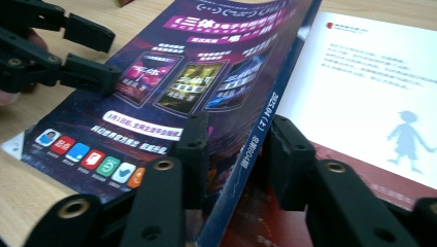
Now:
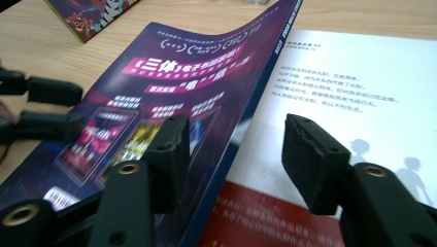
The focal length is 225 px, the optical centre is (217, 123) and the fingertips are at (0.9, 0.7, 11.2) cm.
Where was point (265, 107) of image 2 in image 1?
[315, 75]
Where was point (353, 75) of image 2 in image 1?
[400, 58]
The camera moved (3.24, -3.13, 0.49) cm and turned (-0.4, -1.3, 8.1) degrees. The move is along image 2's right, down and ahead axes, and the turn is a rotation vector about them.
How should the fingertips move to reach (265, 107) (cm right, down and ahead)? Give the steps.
Match in image 1: (315, 75)
Lens distortion: small
Corrected for the turn = (315, 75) rotated by (0.4, 1.3, -8.1) degrees = (313, 59)
Disparity in x = 313 - 265 = 48 px
Pixels from centre = 313 - 217 = 96 px
Depth = (focal length * move right - pixels from centre * move ahead) / disparity = (225 * 3.24 - 96 * 0.49) / 48 = (729 - 47.04) / 48 = 681.96 / 48 = 14.2 cm
Right of the camera = (x - centre x) * depth / focal length = (265 - 217) * 14.2 / 225 = 3.0 cm
Down from the camera = (y - centre y) * depth / focal length = (107 - 123) * 14.2 / 225 = -1.0 cm
Offset = (right, down, depth) - fingertips = (3.0, -1.0, 14.2) - (0.9, 0.7, 11.2) = (2.1, -1.7, 3.0) cm
Between the fingers? no
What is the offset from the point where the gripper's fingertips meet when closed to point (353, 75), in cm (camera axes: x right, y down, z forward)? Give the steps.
Match in image 1: (400, 58)
Lens distortion: small
Corrected for the turn = (400, 58) rotated by (0.4, 1.3, -8.1) degrees = (398, 29)
Disparity in y = 29 - 75 = -46 px
Pixels from centre = 29 - 123 = -94 px
Depth = (focal length * move down - pixels from centre * move ahead) / disparity = (225 * (-3.13) - (-94) * 0.49) / (-46) = (-704.25 - (-46.06)) / (-46) = -658.19 / (-46) = 14.3 cm
Right of the camera = (x - centre x) * depth / focal length = (353 - 217) * 14.3 / 225 = 8.6 cm
Down from the camera = (y - centre y) * depth / focal length = (75 - 123) * 14.3 / 225 = -3.1 cm
Offset = (right, down, depth) - fingertips = (8.6, -3.1, 14.3) - (0.9, 0.7, 11.2) = (7.7, -3.8, 3.1) cm
Between the fingers? no
